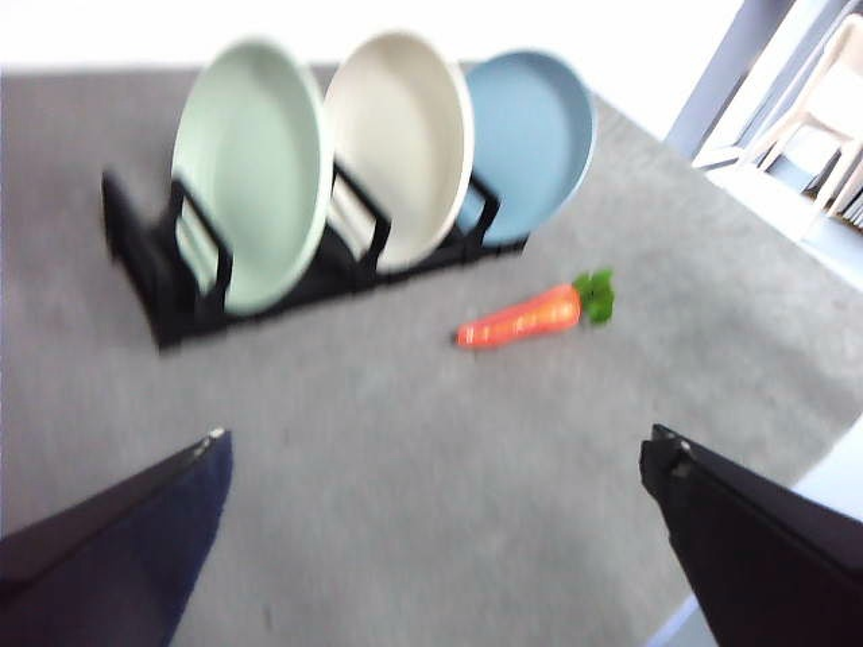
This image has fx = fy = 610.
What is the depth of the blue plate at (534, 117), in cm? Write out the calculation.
Physical size ≈ 18.2 cm
Edge pixels: (527, 52), (540, 223)
Apparent size = √((540 − 527)² + (223 − 52)²) = 171 px
Distance from the camera = focal length × physical size ÷ apparent size = 610 × 18.2 ÷ 171 = 64.9 cm
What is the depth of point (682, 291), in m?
0.742
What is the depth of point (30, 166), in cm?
57.1
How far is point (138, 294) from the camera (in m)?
0.495
